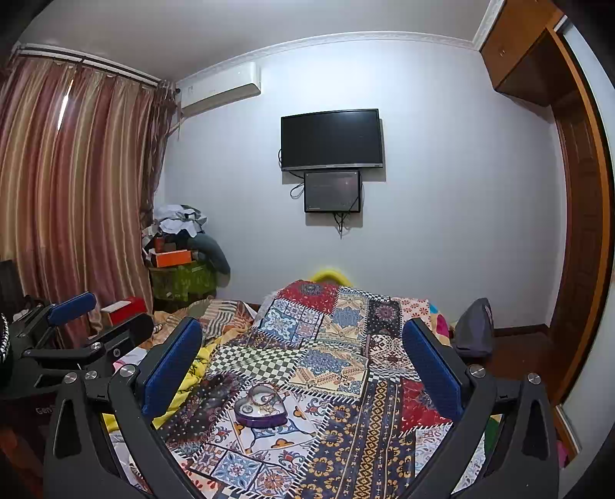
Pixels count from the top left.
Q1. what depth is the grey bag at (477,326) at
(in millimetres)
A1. Around 1230 mm.

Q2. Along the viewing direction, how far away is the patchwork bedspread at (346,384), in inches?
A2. Roughly 18.5 in.

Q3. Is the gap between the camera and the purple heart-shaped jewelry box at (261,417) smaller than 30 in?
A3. Yep

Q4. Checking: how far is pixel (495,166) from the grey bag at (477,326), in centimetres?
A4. 116.8 cm or so.

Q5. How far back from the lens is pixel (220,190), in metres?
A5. Depth: 1.921 m.

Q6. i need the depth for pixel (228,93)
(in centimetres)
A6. Approximately 166.5 cm.

